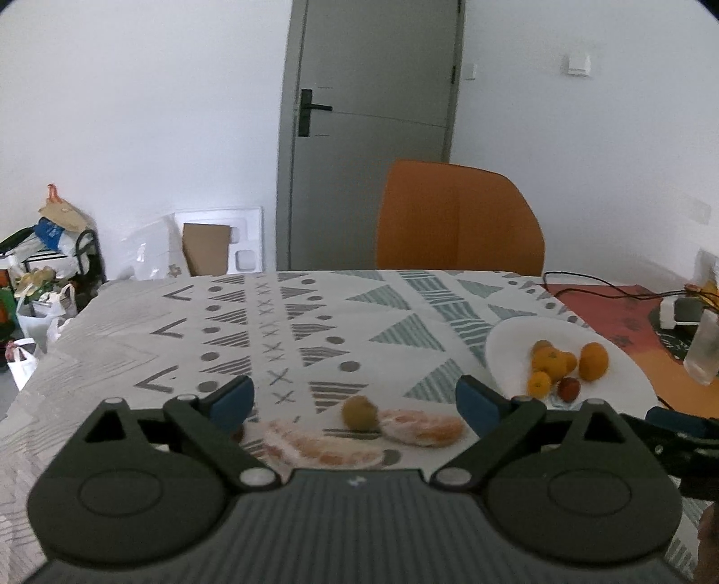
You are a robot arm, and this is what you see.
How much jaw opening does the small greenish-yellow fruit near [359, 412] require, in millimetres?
27 mm
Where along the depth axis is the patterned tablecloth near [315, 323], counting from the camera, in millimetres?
355 mm
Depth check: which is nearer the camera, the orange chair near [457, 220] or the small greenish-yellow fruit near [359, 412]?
The small greenish-yellow fruit
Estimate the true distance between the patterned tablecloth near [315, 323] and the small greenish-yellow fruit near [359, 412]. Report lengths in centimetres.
14.1 cm
